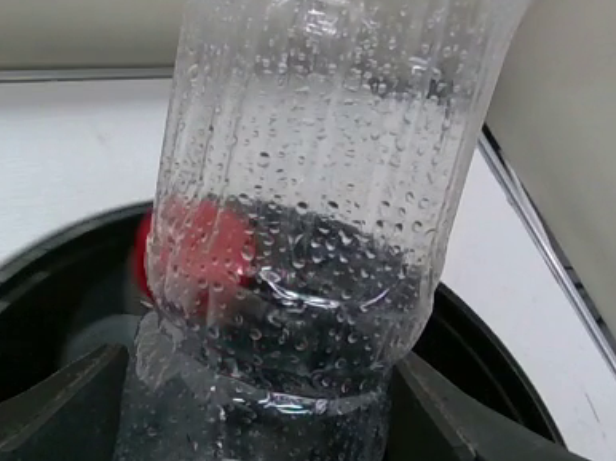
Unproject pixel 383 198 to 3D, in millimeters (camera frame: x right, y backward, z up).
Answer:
(16, -135, 7)

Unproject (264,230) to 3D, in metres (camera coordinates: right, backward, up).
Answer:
(-0.009, -0.131, 0.000)

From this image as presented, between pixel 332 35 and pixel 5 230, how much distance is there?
1.376 ft

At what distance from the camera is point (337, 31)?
12.8cm

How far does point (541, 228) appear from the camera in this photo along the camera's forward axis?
79.9 centimetres

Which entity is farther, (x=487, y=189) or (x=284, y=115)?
(x=487, y=189)

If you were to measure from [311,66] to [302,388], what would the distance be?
0.07 meters

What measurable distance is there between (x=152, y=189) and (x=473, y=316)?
14.38 inches

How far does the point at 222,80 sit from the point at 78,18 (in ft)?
1.60

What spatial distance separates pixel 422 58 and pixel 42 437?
0.334 ft

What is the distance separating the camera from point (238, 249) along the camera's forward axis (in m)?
0.13

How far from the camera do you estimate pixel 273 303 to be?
129mm

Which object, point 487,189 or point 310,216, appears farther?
point 487,189

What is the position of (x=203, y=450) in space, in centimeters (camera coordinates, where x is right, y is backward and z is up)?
(-2.2, -13.0, -4.7)

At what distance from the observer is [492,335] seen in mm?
254

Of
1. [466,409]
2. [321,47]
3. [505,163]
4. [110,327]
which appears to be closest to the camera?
[466,409]

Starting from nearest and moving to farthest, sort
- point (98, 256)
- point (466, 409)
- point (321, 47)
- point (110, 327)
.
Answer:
1. point (466, 409)
2. point (321, 47)
3. point (98, 256)
4. point (110, 327)

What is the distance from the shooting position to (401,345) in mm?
141

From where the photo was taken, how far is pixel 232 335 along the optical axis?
13.0 cm

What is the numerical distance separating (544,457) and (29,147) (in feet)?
1.72

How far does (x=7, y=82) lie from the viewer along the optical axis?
0.55 m

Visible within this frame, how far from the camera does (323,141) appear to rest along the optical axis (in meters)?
0.13

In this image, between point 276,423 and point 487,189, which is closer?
point 276,423
